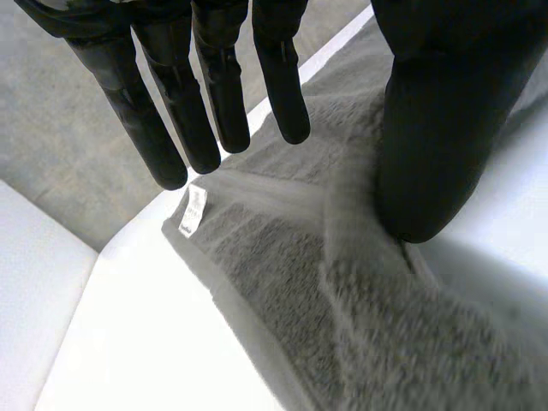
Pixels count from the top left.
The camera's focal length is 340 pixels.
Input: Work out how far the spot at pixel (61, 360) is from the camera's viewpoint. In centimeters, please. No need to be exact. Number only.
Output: 35
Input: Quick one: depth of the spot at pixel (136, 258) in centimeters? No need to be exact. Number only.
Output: 45
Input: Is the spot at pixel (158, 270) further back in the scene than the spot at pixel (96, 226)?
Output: No.
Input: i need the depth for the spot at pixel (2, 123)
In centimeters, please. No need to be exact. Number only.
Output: 54
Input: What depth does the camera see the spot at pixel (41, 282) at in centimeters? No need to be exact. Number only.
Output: 44
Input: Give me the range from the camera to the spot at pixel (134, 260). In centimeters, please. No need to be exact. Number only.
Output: 44
